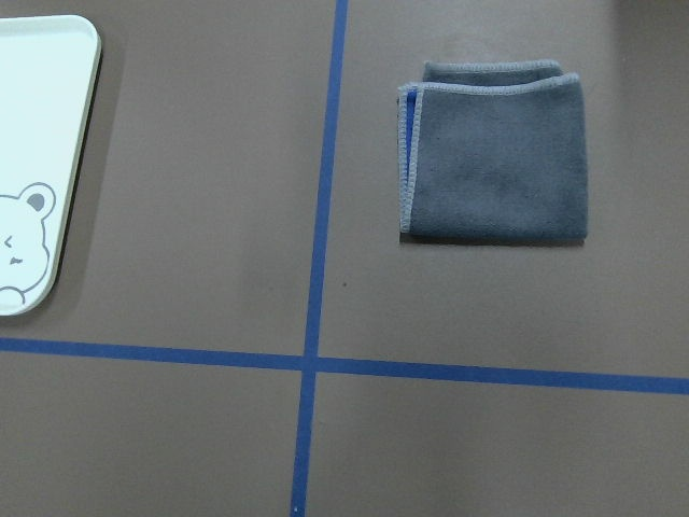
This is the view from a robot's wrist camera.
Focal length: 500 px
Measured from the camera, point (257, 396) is 34.8 cm away.
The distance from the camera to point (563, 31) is 38.5 cm.
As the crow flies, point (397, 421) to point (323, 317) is 8.7 cm.
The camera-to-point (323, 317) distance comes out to 35.6 cm.
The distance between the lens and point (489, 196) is 35.3 cm.
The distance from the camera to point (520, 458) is 31.7 cm.
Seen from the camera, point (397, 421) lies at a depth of 33.2 cm.
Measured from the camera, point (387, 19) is 40.8 cm away.
